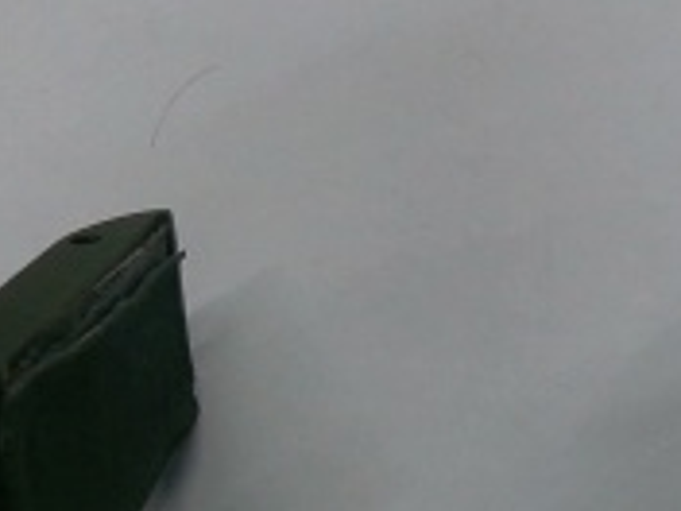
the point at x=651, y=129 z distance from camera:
114 mm.
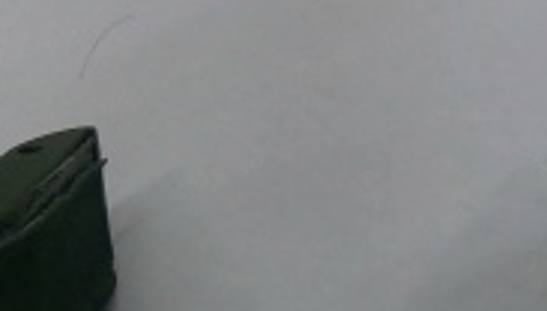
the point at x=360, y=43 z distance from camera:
120 mm.
